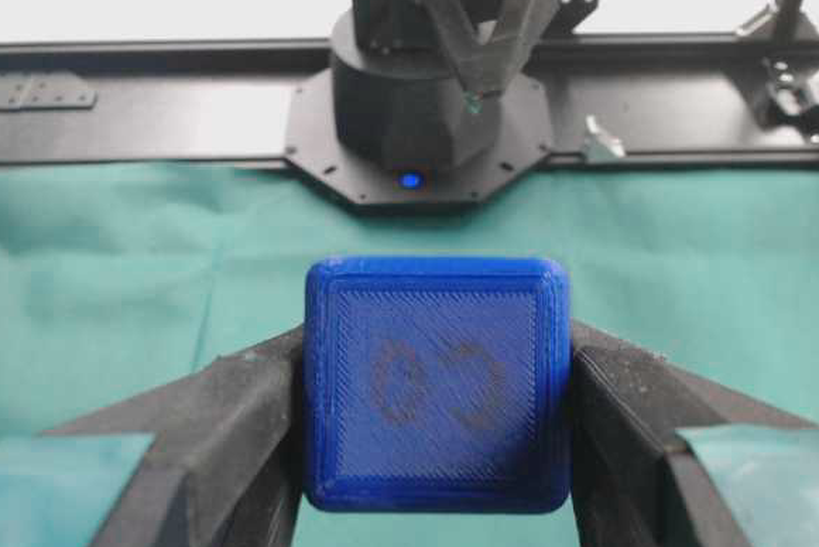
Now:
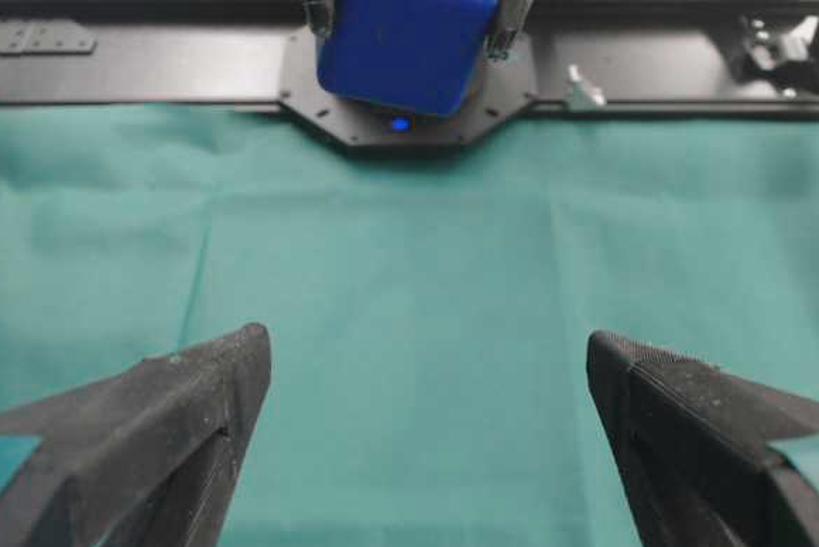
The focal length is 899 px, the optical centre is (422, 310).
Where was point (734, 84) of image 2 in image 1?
[759, 131]
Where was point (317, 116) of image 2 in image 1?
[323, 173]
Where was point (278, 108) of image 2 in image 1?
[284, 164]
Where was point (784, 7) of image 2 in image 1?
[808, 49]
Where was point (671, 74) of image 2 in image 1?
[692, 121]
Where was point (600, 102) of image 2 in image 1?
[620, 153]
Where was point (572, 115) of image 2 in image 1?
[591, 167]
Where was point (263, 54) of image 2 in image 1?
[268, 107]
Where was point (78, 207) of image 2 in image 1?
[76, 273]
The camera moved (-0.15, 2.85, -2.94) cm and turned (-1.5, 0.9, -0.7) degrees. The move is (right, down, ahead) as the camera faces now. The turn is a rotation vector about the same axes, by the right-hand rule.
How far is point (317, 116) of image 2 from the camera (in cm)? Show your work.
Same point in image 1: (323, 173)
Lens distortion: small
Corrected for the turn = (323, 173) rotated by (1.5, -0.9, 0.7) degrees = (310, 147)
Shift in y = 147 - 116 = 31 px
Pixels from centre = 147 - 310 = -163 px
Depth = (focal length × move down - pixels from centre × move ahead) / shift = (899 × 2.85 - (-163) × (-2.94)) / 31 = (2562.15 - 479.22) / 31 = 2082.93 / 31 = 67.2 cm
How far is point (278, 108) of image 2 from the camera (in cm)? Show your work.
Same point in image 1: (284, 164)
Lens distortion: small
Corrected for the turn = (284, 164) rotated by (1.5, -0.9, 0.7) degrees = (271, 138)
Shift in y = 138 - 108 = 30 px
Pixels from centre = 138 - 310 = -172 px
Depth = (focal length × move down - pixels from centre × move ahead) / shift = (899 × 2.85 - (-172) × (-2.94)) / 30 = (2562.15 - 505.68) / 30 = 2056.47 / 30 = 68.5 cm
